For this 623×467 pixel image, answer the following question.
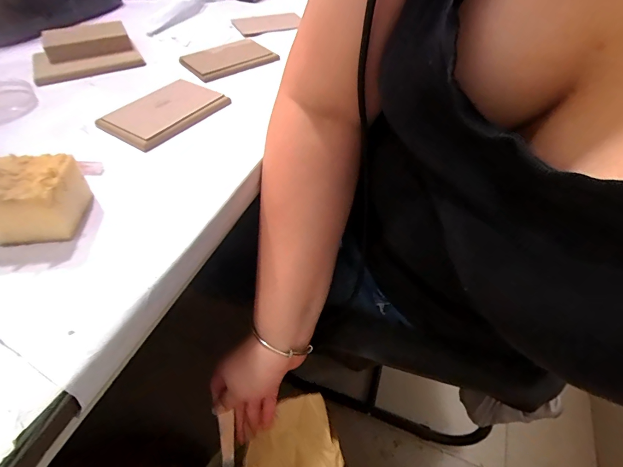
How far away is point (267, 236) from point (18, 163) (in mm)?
200

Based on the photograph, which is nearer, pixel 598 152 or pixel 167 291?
pixel 598 152

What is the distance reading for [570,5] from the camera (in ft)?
0.493

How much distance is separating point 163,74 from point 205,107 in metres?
0.260

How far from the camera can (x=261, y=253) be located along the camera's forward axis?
35.1 centimetres

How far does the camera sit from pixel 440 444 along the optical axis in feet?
2.553

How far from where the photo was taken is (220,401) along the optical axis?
1.333 ft

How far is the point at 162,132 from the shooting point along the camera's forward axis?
1.167ft

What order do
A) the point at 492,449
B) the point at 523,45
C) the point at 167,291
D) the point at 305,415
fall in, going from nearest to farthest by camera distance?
the point at 523,45
the point at 167,291
the point at 305,415
the point at 492,449

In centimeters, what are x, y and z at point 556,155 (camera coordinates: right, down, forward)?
(12.4, -3.9, 17.6)

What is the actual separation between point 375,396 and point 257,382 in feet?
1.936

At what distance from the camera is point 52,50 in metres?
0.428

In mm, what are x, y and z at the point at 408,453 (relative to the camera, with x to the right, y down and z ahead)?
(218, 494, 783)

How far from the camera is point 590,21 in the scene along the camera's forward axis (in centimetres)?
15.0

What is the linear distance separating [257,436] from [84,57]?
1.730 ft

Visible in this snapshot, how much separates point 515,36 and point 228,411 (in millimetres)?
431

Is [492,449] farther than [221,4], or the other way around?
[492,449]

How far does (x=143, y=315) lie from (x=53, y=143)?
0.367 meters

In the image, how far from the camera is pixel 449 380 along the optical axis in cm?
38.2

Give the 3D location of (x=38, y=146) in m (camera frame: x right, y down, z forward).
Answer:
(-0.356, -0.113, 0.454)

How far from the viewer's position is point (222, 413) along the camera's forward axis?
0.404m

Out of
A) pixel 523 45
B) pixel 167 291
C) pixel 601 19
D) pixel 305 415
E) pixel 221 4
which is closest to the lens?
pixel 601 19

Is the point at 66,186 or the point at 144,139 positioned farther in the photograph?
the point at 144,139
